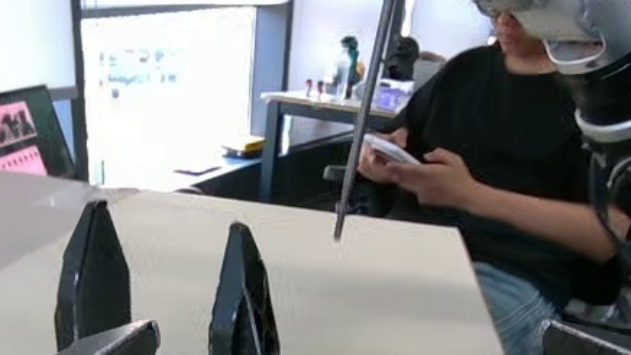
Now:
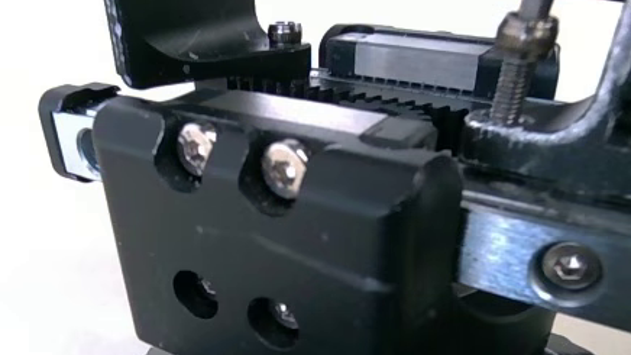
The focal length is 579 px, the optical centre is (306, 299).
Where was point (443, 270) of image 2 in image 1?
out of view
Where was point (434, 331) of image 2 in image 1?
out of view
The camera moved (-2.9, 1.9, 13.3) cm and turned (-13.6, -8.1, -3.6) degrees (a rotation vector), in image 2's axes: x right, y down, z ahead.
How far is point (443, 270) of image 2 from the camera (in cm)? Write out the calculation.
In image 1: out of view, so can't triangulate
Estimated depth ≈ 5.7 cm
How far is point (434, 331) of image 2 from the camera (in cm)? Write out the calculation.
In image 1: out of view, so can't triangulate
Estimated depth ≈ 5.9 cm
